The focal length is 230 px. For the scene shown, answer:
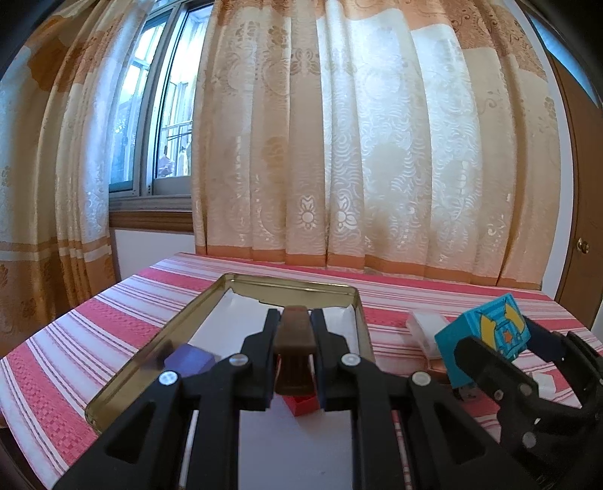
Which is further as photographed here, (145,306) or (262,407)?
(145,306)

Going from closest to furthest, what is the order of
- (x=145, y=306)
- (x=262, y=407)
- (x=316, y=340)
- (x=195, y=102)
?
1. (x=262, y=407)
2. (x=316, y=340)
3. (x=145, y=306)
4. (x=195, y=102)

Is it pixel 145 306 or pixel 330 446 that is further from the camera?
pixel 145 306

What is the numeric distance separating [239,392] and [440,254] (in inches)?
22.23

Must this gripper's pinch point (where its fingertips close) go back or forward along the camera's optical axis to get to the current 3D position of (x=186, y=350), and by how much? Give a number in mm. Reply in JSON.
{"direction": "forward", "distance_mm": 70}

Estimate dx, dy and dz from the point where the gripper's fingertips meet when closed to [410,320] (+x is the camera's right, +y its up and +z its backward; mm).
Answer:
(151, -46, -138)

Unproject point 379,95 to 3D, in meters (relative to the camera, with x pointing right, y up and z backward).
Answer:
(0.196, 0.376, -0.410)

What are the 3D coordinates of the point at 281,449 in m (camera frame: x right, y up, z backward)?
(-0.010, -0.145, -0.130)

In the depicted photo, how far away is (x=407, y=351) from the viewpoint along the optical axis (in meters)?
0.26

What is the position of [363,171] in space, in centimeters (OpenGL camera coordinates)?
(15.6, 19.8, -48.6)

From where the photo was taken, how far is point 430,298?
0.41m

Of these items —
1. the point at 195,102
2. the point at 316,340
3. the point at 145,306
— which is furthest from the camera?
the point at 195,102

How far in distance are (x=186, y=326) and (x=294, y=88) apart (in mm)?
483

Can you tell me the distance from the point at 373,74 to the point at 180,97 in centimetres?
68.1

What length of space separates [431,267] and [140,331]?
0.61 meters

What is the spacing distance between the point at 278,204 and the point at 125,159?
27.20 inches

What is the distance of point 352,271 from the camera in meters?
0.53

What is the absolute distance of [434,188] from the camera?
1.468ft

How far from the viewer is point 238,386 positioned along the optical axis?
6.9 cm

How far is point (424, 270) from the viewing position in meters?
0.50

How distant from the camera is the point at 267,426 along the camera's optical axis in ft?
0.50

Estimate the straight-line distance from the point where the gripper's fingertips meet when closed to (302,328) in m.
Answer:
0.03

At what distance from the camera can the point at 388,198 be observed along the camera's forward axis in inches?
18.43

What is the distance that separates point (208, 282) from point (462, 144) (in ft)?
2.06

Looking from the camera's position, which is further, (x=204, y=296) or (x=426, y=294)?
(x=426, y=294)

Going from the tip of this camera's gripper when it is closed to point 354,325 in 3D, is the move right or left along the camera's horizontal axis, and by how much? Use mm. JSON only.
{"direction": "right", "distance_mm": 77}

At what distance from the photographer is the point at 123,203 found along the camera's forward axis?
675 mm
